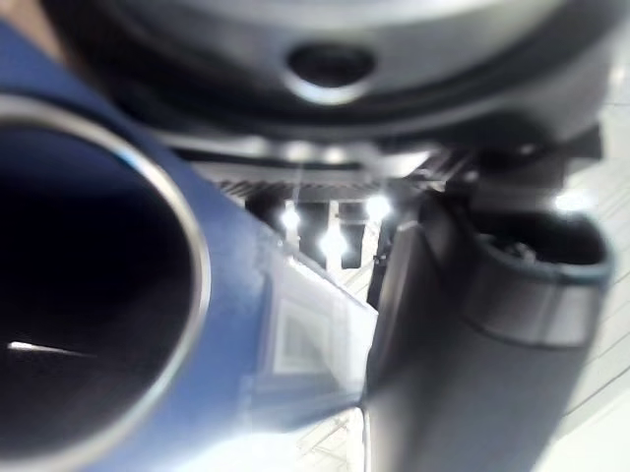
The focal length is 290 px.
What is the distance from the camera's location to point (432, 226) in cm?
5.9

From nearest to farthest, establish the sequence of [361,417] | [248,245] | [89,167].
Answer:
[89,167] → [248,245] → [361,417]

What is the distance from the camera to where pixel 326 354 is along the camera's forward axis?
0.297 ft

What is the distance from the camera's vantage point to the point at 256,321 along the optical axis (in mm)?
65

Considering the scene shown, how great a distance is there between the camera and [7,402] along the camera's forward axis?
43 millimetres

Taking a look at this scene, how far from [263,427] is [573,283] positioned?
0.060 meters

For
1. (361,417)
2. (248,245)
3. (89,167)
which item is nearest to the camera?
(89,167)

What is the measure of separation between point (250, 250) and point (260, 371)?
2.7 centimetres

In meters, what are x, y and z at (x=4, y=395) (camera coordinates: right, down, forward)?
(-0.049, 0.021, 0.043)

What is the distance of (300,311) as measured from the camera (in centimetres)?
8.2

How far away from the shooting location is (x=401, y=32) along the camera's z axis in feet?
0.137

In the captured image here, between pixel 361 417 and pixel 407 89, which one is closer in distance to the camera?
pixel 407 89

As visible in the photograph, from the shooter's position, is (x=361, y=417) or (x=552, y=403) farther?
(x=361, y=417)

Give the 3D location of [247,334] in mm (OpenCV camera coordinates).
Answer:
(-17, 17, 62)

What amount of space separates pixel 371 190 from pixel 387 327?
3.9 centimetres

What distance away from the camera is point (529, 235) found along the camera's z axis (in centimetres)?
4.7

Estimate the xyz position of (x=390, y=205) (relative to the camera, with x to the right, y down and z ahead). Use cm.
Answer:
(2.0, -1.6, 9.5)

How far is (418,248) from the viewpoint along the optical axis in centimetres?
6.2

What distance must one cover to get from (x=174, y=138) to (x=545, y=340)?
68 mm

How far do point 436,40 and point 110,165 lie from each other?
0.048 metres

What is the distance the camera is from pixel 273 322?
71mm

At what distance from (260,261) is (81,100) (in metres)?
0.040

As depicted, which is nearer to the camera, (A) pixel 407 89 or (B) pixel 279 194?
(A) pixel 407 89
